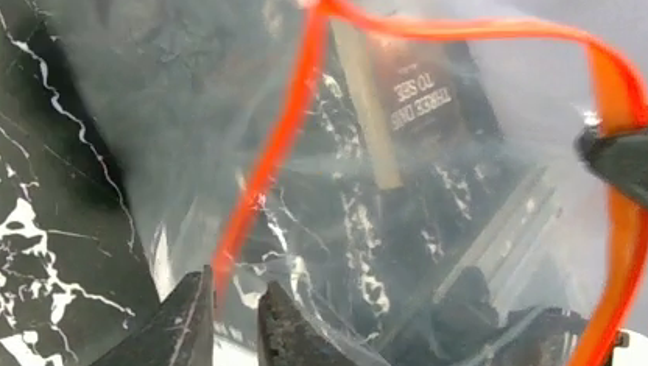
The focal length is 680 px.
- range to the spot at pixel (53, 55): 36 cm
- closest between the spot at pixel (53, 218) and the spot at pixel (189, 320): The spot at pixel (189, 320)
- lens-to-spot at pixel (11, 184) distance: 34 cm
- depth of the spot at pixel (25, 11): 35 cm
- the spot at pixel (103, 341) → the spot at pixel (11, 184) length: 10 cm
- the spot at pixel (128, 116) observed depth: 37 cm
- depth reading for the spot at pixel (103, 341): 37 cm
